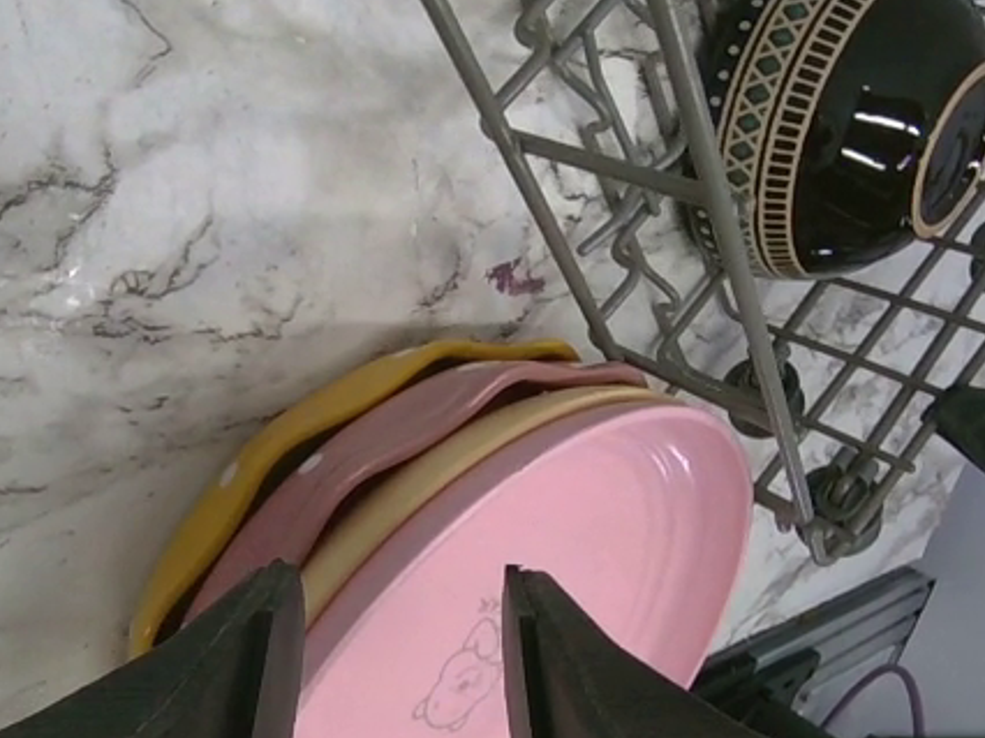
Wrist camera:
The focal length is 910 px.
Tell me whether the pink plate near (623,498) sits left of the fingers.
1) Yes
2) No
2)
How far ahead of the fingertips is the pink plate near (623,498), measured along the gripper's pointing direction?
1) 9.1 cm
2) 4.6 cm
1)
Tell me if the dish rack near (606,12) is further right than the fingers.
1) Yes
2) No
1)
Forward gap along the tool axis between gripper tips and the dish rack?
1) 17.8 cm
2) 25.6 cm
1)
